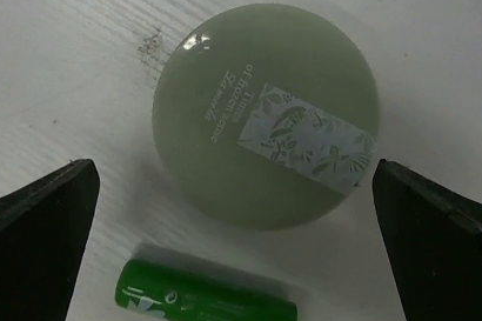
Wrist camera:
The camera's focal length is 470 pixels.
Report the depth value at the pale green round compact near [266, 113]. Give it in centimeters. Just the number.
15.1
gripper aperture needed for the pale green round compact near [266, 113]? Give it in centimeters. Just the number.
7.4
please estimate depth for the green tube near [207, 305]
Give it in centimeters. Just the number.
17.0
